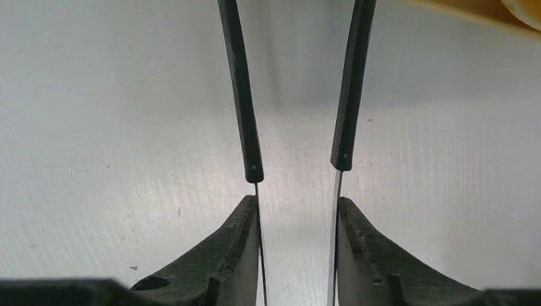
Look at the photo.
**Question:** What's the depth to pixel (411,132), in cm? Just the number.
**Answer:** 18.8

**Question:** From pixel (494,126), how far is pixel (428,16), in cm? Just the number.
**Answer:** 6.3

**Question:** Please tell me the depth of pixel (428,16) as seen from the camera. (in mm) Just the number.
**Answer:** 169

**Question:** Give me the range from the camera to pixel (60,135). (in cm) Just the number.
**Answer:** 20.5

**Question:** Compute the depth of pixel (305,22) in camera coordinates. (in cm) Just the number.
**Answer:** 17.5

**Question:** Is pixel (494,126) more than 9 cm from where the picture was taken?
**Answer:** Yes

